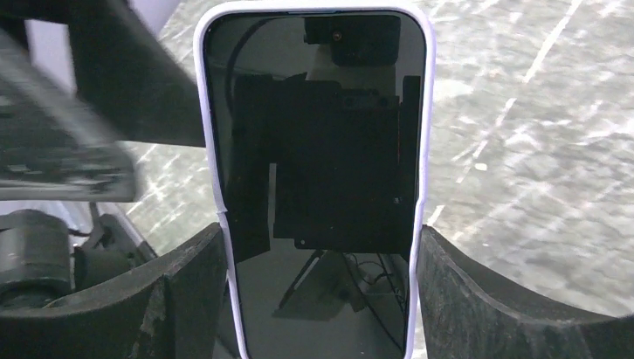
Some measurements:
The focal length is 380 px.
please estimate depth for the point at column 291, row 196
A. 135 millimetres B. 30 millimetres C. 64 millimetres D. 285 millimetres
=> A
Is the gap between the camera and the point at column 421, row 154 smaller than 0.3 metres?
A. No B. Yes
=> B
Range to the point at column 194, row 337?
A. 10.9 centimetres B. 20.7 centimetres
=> A
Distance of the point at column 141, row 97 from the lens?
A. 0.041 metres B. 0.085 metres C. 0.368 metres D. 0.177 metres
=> D
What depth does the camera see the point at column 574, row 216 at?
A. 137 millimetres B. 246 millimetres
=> B
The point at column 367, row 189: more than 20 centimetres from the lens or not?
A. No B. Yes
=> A
